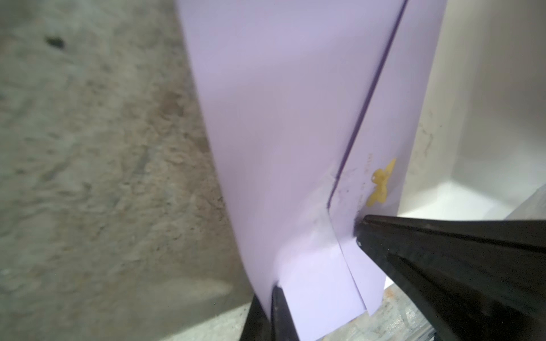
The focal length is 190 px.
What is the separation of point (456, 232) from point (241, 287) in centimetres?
9.2

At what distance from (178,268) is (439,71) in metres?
0.138

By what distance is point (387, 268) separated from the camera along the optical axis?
0.099 metres

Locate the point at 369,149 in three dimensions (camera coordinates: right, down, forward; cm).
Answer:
(4.9, -1.4, 8.8)

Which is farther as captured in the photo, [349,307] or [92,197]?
[349,307]

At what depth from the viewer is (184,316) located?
0.080 m

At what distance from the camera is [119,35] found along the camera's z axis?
44 millimetres

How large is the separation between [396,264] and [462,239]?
0.098 ft

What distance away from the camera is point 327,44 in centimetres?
6.1

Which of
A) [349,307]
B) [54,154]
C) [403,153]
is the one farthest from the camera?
[349,307]

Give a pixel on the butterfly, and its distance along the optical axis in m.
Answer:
(381, 186), 0.102 m

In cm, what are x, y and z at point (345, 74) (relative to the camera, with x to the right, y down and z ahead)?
(2.9, -3.6, 6.8)

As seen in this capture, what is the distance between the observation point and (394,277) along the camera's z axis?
98 millimetres

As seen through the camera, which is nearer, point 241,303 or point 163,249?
point 163,249

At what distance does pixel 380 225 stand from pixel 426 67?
0.229ft

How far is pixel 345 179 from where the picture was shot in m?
0.089

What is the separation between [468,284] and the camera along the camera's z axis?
0.070 metres

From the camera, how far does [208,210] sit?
0.067 meters
